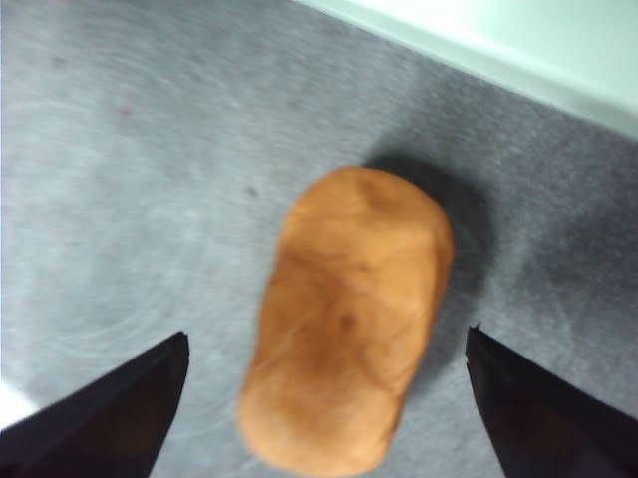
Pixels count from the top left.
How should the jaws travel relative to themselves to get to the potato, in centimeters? right by 0.6 centimeters / up by 1.8 centimeters / back by 0.2 centimeters
